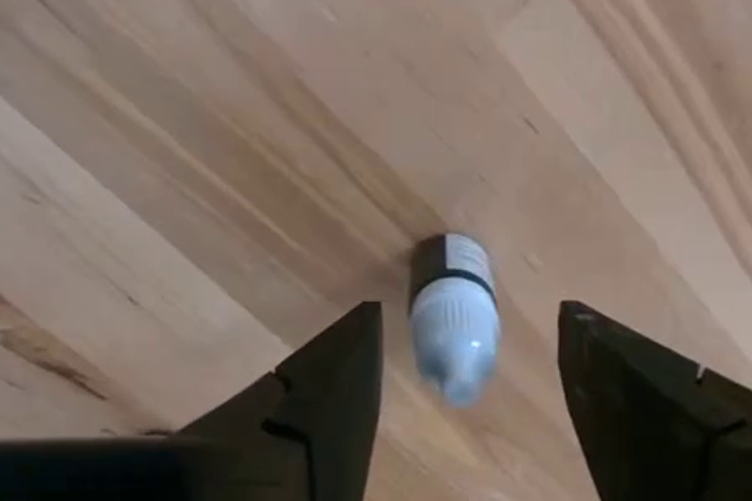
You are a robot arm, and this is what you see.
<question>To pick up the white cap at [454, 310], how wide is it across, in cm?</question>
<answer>Close to 1.5 centimetres.</answer>
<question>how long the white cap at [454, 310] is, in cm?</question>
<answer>Looks like 2.4 centimetres.</answer>
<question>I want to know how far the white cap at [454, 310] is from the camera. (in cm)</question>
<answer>The white cap at [454, 310] sits about 10.2 centimetres away.</answer>
